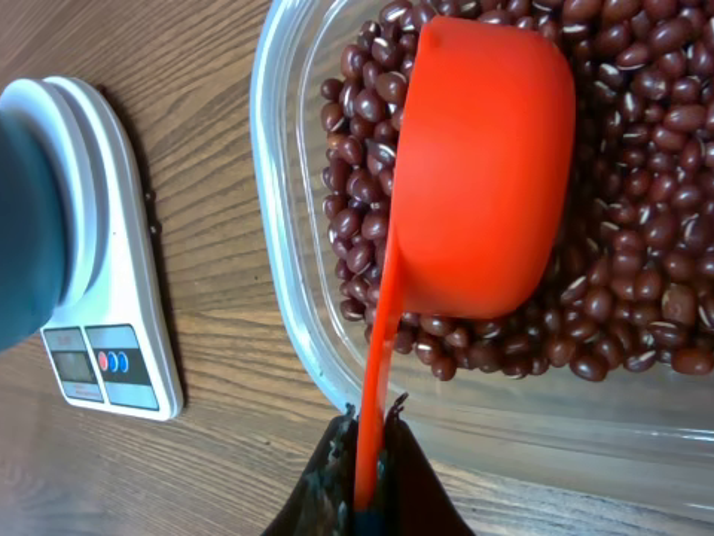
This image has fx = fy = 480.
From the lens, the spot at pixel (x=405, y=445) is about 7.7 centimetres away.
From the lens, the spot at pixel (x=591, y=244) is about 10.6 centimetres away.
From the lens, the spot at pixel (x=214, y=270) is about 26.5 centimetres away.
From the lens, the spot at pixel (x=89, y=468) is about 40.7 centimetres away.
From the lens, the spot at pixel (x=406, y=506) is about 6.0 centimetres away.
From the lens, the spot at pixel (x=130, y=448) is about 35.7 centimetres away.
